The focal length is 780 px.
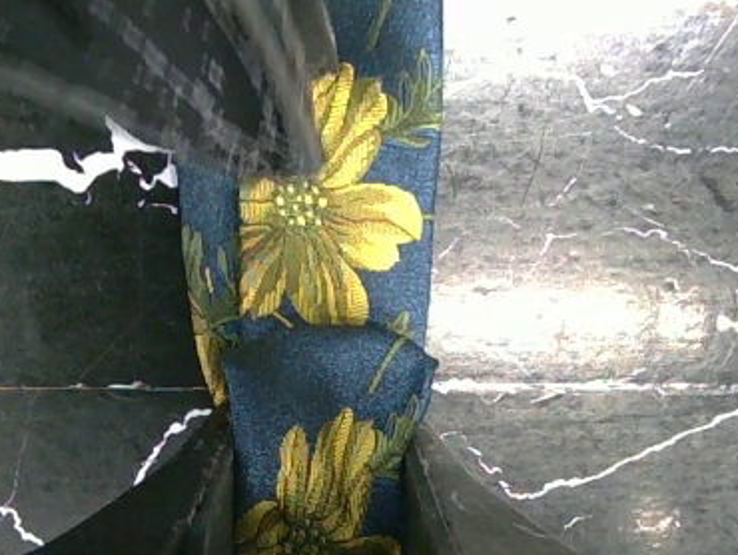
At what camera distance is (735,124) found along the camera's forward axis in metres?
0.144

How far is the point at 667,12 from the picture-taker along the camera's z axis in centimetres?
13.7

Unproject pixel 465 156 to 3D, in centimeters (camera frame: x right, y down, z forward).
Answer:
(1.7, -2.1, 14.1)

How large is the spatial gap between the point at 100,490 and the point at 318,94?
90 mm

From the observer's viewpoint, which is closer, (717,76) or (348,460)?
(348,460)

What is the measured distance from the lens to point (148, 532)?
82mm

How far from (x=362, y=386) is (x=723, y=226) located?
77mm

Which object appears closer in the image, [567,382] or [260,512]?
[260,512]

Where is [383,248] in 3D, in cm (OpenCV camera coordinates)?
(0.2, -0.5, 13.3)

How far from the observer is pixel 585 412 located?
15.8 cm

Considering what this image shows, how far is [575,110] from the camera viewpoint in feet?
0.461

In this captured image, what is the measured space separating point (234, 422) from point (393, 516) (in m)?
0.036

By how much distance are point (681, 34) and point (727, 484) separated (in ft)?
0.307

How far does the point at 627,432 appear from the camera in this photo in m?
0.161

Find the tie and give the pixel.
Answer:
(308, 230)

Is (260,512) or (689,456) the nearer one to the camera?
(260,512)

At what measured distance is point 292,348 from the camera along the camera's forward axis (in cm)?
13.1

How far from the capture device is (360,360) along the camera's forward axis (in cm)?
12.8
